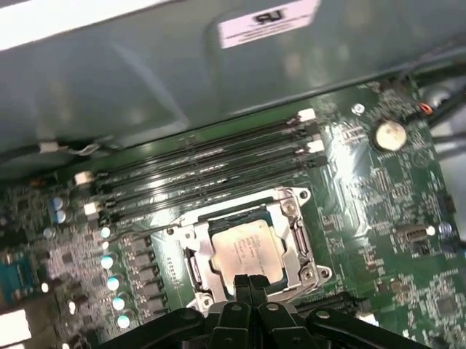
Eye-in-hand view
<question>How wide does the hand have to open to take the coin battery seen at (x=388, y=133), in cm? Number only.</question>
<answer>2.3</answer>
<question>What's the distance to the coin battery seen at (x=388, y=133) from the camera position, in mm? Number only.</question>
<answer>191</answer>
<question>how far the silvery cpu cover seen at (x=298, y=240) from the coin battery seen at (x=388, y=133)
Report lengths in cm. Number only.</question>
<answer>9.3</answer>
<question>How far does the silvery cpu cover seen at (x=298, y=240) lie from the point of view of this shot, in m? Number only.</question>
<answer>0.191</answer>
